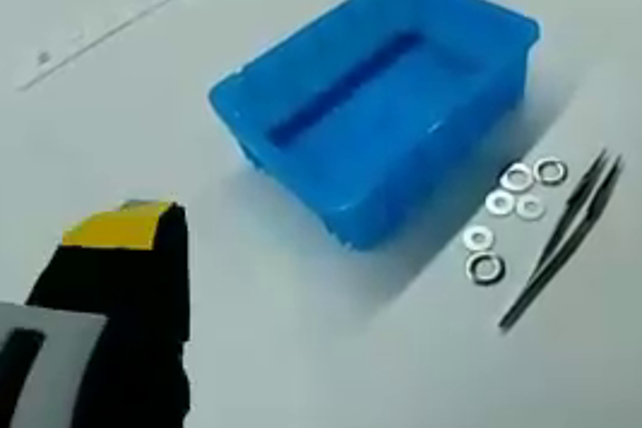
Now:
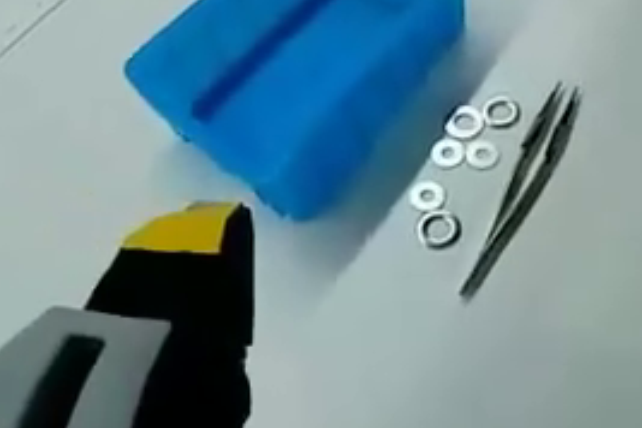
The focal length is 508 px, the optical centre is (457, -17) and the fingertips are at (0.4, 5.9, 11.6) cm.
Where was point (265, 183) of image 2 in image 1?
[333, 214]
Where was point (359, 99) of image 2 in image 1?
[427, 147]
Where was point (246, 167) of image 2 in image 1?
[317, 197]
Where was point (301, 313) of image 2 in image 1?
[348, 337]
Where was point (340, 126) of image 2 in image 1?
[408, 169]
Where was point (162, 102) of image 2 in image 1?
[241, 129]
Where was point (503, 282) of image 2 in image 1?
[540, 320]
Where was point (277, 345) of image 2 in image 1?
[324, 359]
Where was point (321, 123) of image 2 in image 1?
[396, 166]
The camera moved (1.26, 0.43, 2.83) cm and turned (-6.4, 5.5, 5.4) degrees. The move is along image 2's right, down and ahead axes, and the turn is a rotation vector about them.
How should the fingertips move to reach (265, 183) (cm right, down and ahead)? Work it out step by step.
Match in image 1: (333, 214)
Lens distortion: too large to triangulate
Estimated depth: about 17.2 cm
Right of the camera: about -7.3 cm
Down from the camera: about 7.6 cm
Offset = (right, down, depth) - fingertips = (-7.3, 7.6, 17.2) - (0.4, 5.9, 11.6) = (-7.7, 1.7, 5.6) cm
Between the fingers? no
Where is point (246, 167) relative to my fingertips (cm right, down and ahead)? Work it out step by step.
Match in image 1: (317, 197)
Lens distortion: too large to triangulate
Estimated depth: about 17.6 cm
Right of the camera: about -8.2 cm
Down from the camera: about 7.1 cm
Offset = (right, down, depth) - fingertips = (-8.2, 7.1, 17.6) - (0.4, 5.9, 11.6) = (-8.6, 1.2, 6.0) cm
Between the fingers? no
